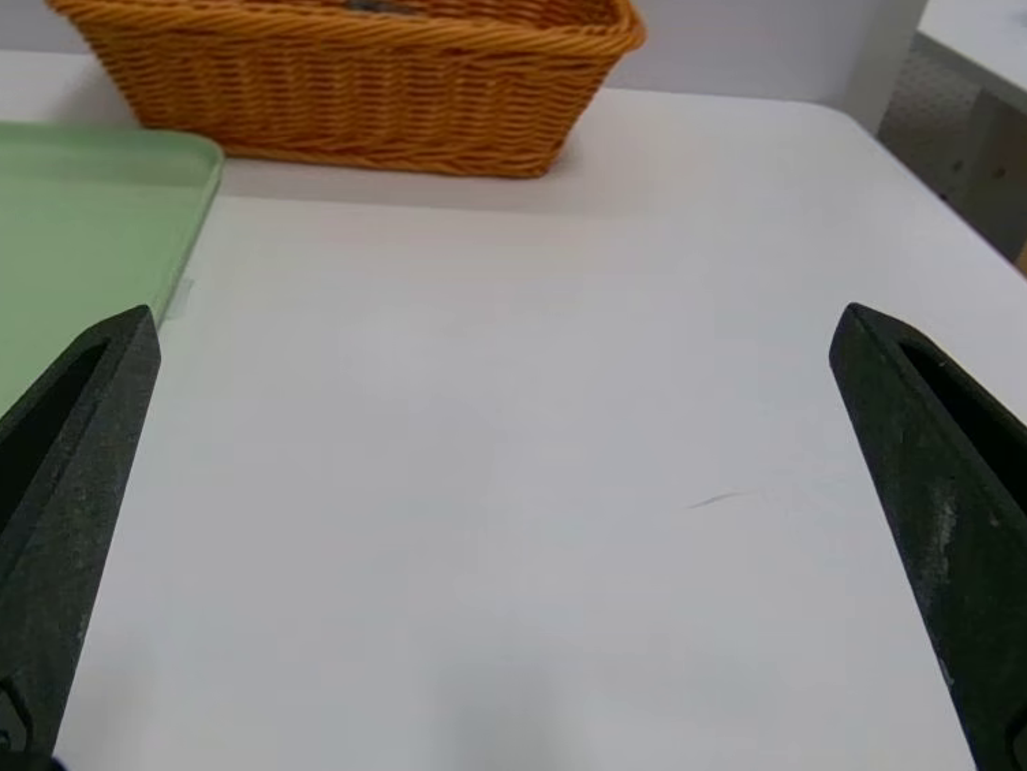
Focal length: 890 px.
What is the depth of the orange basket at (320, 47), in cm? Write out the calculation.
Physical size ≈ 25.1 cm
Edge pixels: (79, 29), (609, 69)
Size in the image = √((609 - 79)² + (69 - 29)²) = 532 px
Depth = focal length × physical size / size in the image = 890 × 25.1 / 532 = 42.0 cm
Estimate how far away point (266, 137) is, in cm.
46.9
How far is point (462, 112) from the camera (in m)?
0.448
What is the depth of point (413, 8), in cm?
56.6
